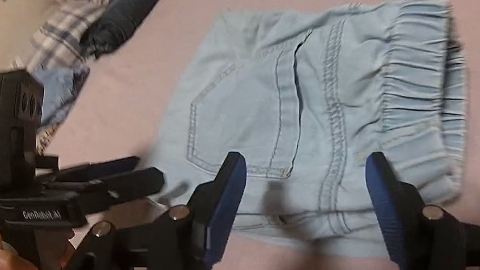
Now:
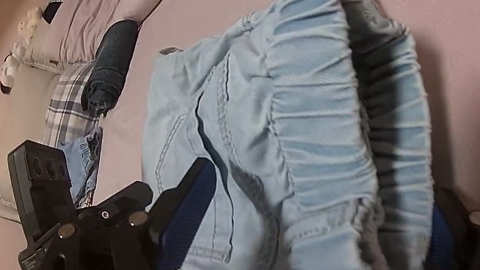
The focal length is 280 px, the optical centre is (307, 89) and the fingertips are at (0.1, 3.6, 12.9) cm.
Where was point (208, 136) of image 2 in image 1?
[299, 75]
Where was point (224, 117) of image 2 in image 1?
[332, 59]
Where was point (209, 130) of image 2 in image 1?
[304, 69]
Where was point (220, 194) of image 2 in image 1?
[290, 123]
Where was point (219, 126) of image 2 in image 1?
[323, 66]
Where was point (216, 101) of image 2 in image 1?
[325, 48]
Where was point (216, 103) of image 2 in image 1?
[324, 50]
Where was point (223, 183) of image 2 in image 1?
[298, 115]
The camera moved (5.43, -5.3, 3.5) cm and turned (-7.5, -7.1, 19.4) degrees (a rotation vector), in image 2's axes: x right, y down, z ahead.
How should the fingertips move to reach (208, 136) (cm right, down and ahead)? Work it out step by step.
In image 1: (299, 75)
Lens distortion: small
With the camera's turn undone = (299, 75) rotated by (7.5, 7.1, -19.4) degrees = (323, 36)
Disparity in x = 323 − 208 = 115 px
Pixels from centre = 323 − 307 = 16 px
Depth = (focal length × move right − pixels from centre × move ahead) ÷ disparity = (280 × 5.43 − 16 × 3.5) ÷ 115 = (1520.4 − 56) ÷ 115 = 1464.4 ÷ 115 = 12.7 cm
Right of the camera ≈ -4.7 cm
Down from the camera ≈ 2.3 cm
Offset = (right, down, depth) − fingertips = (-4.7, 2.3, 12.7) − (0.1, 3.6, 12.9) = (-4.8, -1.3, -0.2) cm
Is that point where the fingertips would close? maybe
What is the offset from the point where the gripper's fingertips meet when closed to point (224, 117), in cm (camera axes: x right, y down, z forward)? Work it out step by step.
In image 1: (332, 59)
Lens distortion: small
With the camera's turn undone = (332, 59) rotated by (7.5, 7.1, -19.4) degrees = (350, 8)
Disparity in x = 350 − 224 = 126 px
Pixels from centre = 350 − 307 = 43 px
Depth = (focal length × move right − pixels from centre × move ahead) ÷ disparity = (280 × 5.43 − 43 × 3.5) ÷ 126 = (1520.4 − 150.5) ÷ 126 = 1369.9 ÷ 126 = 10.9 cm
Right of the camera = (x − centre x) × depth ÷ focal length = (224 − 307) × 10.9 ÷ 280 = -3.2 cm
Down from the camera = (y − centre y) × depth ÷ focal length = (117 − 89) × 10.9 ÷ 280 = 1.1 cm
Offset = (right, down, depth) − fingertips = (-3.2, 1.1, 10.9) − (0.1, 3.6, 12.9) = (-3.3, -2.5, -2.0) cm
Is that point where the fingertips would close? no
